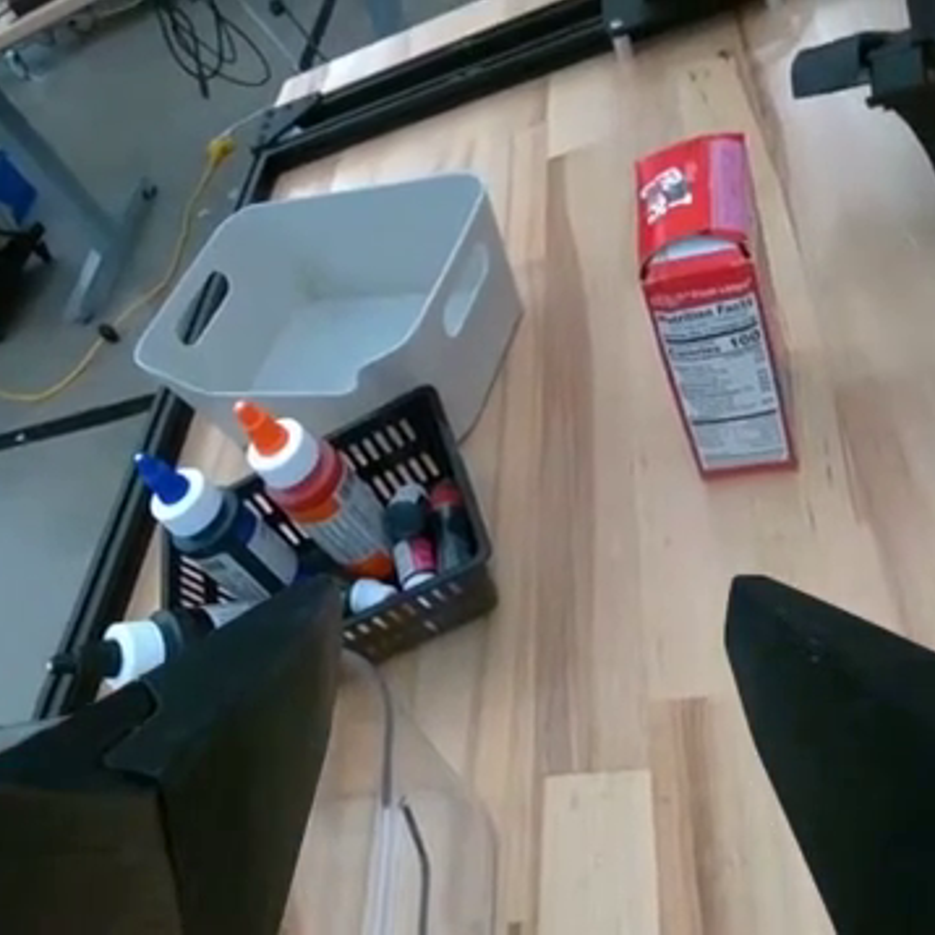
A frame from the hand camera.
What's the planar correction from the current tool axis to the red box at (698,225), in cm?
6.8 centimetres right / 3.7 centimetres up
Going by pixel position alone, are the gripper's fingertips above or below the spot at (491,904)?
Above
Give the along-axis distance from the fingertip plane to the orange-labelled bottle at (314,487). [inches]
Around 9.5 inches
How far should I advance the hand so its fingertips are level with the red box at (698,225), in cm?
Around 19.7 centimetres
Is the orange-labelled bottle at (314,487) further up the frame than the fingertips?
Yes
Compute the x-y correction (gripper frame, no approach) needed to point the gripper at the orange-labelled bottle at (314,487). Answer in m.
0.075 metres left / 0.074 metres down
